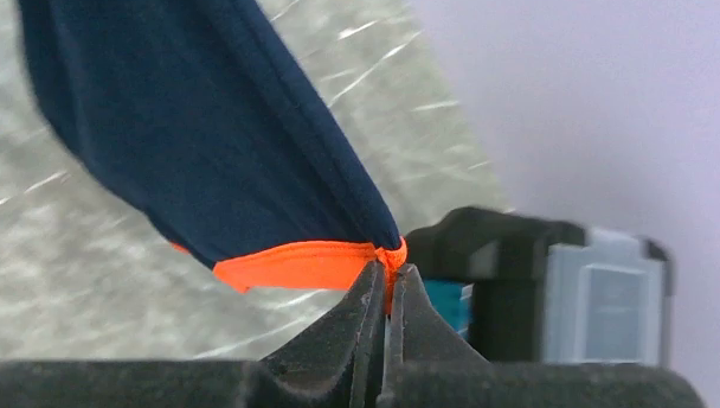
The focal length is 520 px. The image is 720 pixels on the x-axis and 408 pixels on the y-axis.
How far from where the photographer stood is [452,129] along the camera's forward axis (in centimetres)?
60.0

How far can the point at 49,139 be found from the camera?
0.428 m

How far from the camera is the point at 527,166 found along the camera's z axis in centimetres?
56.8

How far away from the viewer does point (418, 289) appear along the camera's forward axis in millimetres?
115

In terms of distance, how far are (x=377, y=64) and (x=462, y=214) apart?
20.7 centimetres

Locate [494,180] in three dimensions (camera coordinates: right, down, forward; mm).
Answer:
(167, -28, 622)

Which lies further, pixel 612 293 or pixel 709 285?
pixel 709 285

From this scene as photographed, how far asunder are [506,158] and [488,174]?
3.6 centimetres

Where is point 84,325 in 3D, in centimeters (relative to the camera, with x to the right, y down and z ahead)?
(-21.7, 9.6, 42.7)

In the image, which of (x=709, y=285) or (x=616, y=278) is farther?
(x=709, y=285)

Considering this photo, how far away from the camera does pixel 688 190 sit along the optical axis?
1.389 ft

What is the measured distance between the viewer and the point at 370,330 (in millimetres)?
94

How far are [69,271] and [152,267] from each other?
59 mm

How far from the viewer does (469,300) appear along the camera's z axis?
0.414 m

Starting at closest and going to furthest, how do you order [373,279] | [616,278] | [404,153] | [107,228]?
[373,279]
[616,278]
[107,228]
[404,153]

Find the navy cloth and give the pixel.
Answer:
[184,93]

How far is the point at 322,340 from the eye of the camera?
0.087 meters

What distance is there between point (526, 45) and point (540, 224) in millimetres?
196
